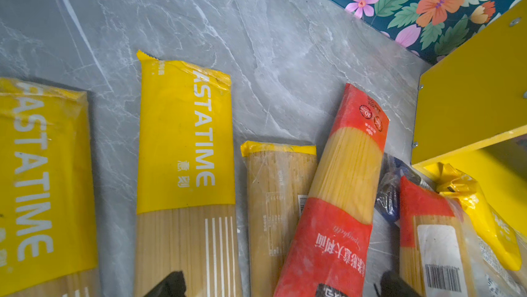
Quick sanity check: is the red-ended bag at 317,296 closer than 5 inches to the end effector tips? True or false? True.
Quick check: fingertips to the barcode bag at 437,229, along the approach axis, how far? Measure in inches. 4.2
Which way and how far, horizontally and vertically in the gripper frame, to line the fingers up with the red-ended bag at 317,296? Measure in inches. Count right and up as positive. (1.1, -2.7)
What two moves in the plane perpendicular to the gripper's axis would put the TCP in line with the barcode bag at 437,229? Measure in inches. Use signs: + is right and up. (6.6, -2.8)
